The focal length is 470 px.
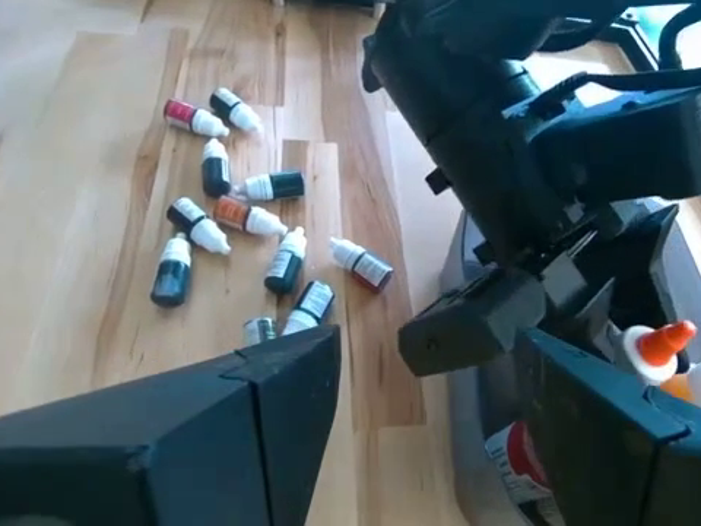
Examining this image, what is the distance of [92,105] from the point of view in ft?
1.232

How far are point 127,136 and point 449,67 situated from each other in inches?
10.62

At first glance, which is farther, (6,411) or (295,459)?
(6,411)

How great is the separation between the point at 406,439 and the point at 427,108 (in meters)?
0.179

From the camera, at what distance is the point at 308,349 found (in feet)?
0.284

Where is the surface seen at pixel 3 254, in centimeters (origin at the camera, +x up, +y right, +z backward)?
(0.5, -20.6, -29.7)

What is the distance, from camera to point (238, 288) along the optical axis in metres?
0.305

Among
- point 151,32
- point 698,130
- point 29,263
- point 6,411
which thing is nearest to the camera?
point 698,130

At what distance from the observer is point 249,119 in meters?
0.374

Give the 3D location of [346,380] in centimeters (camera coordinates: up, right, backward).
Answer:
(-7.0, -0.2, -28.1)

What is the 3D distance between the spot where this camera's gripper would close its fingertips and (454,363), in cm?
5.8

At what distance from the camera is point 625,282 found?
0.206 meters

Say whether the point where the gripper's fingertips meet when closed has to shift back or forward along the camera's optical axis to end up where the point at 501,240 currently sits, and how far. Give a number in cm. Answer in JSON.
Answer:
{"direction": "forward", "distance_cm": 9.0}

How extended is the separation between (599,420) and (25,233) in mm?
341

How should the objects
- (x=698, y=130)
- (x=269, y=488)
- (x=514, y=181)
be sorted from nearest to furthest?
1. (x=269, y=488)
2. (x=698, y=130)
3. (x=514, y=181)

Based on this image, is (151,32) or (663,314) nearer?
(663,314)

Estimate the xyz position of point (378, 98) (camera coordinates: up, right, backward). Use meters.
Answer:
(0.150, 0.027, -0.431)

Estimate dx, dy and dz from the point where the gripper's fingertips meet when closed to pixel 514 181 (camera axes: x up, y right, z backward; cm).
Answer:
(5.1, 4.7, -7.7)

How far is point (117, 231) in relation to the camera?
31.6cm

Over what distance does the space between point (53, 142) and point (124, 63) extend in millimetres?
101

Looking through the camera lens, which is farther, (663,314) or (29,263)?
(29,263)

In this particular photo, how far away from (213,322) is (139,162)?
0.465 ft

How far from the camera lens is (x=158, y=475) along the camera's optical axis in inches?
1.53

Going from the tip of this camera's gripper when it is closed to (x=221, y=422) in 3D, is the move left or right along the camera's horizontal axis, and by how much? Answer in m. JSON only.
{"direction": "left", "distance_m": 0.034}

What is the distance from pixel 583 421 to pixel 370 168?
325 millimetres

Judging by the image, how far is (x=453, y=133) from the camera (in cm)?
19.3

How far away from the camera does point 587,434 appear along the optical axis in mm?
71
